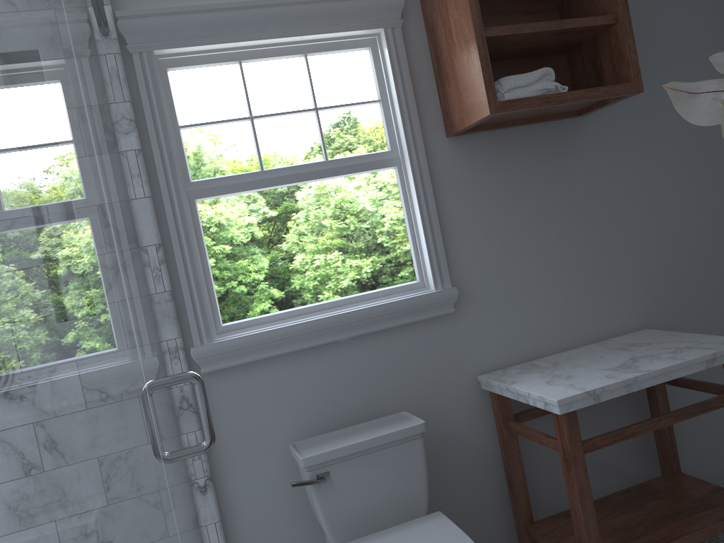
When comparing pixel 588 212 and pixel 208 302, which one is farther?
pixel 588 212

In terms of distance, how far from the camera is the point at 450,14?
225 centimetres

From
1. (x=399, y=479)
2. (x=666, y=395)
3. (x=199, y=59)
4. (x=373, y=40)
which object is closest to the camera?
(x=399, y=479)

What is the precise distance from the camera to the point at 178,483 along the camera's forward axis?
111 cm

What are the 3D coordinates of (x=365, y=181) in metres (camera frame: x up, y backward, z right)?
(2.15, -14.94, 0.08)

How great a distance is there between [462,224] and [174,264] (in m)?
1.10

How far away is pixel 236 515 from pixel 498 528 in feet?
3.43

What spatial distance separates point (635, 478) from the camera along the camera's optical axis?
2.70 meters

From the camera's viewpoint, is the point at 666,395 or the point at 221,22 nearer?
the point at 221,22

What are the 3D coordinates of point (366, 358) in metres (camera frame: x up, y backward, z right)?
(-0.33, -2.36, 0.02)

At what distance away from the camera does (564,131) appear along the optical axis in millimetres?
2626

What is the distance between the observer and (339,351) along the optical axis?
7.64 feet

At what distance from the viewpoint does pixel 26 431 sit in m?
1.78

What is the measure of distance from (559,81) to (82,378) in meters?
2.13

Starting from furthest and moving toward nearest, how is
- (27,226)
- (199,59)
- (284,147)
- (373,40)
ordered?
1. (284,147)
2. (373,40)
3. (199,59)
4. (27,226)

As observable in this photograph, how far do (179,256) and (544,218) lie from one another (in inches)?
57.3

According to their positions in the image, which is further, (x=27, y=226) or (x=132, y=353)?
(x=27, y=226)

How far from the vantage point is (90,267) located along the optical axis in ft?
4.75

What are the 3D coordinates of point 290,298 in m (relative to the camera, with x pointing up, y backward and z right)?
(-0.63, -14.45, -1.65)

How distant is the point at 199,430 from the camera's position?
84.4 inches

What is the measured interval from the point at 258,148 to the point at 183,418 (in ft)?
3.33

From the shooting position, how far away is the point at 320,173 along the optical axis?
236 centimetres

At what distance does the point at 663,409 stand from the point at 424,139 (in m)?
1.50
